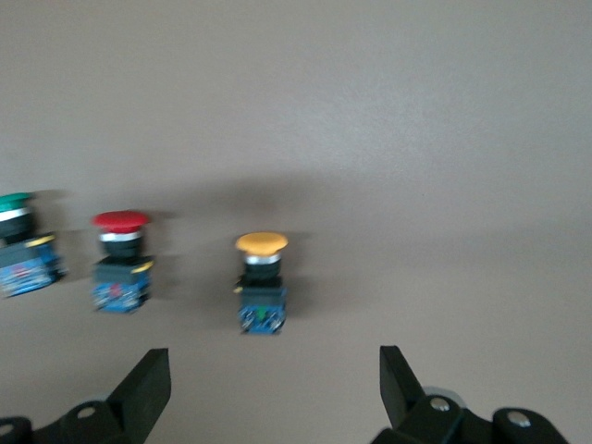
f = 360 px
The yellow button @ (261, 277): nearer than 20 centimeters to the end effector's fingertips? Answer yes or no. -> yes
